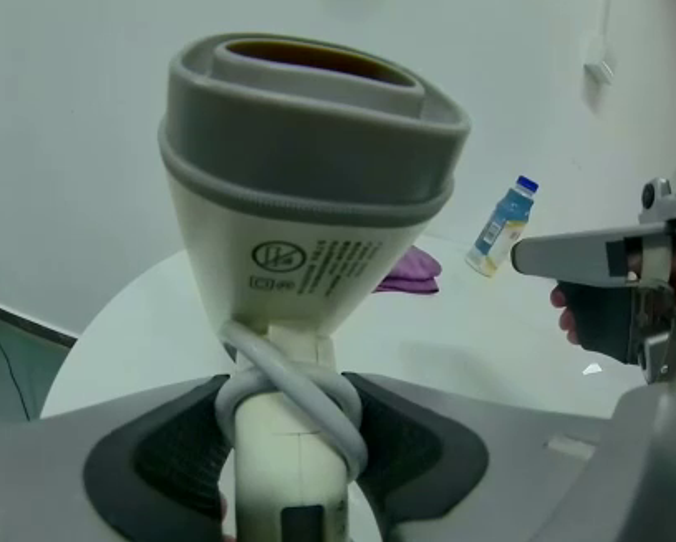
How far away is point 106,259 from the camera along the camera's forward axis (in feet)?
1.53

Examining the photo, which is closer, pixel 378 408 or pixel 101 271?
pixel 378 408

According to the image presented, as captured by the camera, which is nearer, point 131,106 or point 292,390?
point 292,390

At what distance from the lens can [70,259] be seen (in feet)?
1.45

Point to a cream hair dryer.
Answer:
(300, 251)

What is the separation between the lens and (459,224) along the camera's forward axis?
58.3 cm

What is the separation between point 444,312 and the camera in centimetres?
33.5

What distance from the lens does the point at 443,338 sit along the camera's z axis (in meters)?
0.29

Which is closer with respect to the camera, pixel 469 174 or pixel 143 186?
pixel 143 186

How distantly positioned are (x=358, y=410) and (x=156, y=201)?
0.54 m

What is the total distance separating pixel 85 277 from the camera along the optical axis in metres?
0.48

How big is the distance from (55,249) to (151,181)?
1.354ft

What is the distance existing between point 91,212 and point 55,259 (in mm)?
253

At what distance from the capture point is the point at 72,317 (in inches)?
21.77

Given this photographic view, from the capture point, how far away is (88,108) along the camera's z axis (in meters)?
0.28

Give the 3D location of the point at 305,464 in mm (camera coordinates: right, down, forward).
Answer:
(-8, 64, 71)

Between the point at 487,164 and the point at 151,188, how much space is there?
28.37 inches

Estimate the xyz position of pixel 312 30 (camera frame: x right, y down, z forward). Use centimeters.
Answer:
(-2.1, -39.1, 30.9)
